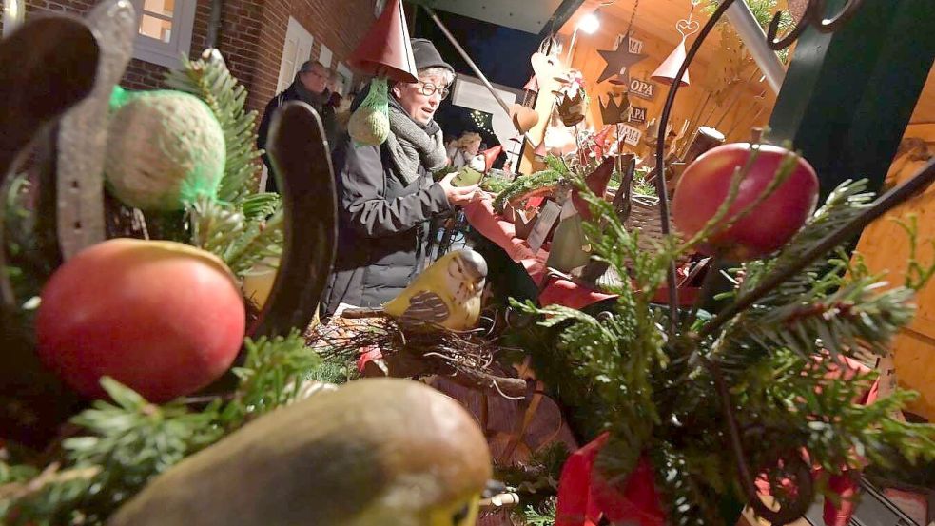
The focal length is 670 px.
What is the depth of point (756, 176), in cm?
31.2
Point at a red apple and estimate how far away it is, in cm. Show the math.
Position in the image: (141, 319)
Opposite edges: (36, 321), (243, 315)
Apparent span = √((243 − 36)² + (321 − 315)²) = 207 px
True span ≈ 7.8 cm
Depth = focal length × true span / apparent span = 670 × 7.8 / 207 = 25.2 cm
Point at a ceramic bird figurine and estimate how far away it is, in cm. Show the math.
Position in the image: (438, 295)
Opposite edges: (343, 316), (486, 276)
Apparent span = √((486 − 343)² + (316 − 276)²) = 148 px
True span ≈ 12.9 cm
Depth = focal length × true span / apparent span = 670 × 12.9 / 148 = 58.4 cm
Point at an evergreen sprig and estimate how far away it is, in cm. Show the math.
Position in the image: (228, 116)
Opposite edges: (202, 55), (253, 192)
Apparent span = √((253 − 202)² + (192 − 55)²) = 146 px
True span ≈ 6.9 cm
Depth = focal length × true span / apparent span = 670 × 6.9 / 146 = 31.7 cm
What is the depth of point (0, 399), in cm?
25.4
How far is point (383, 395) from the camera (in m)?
0.22
